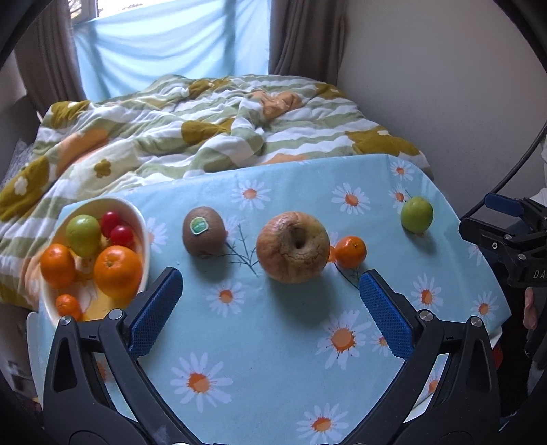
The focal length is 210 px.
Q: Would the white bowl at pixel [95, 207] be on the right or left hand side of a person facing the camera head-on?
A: right
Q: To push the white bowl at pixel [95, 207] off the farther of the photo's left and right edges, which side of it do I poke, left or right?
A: left
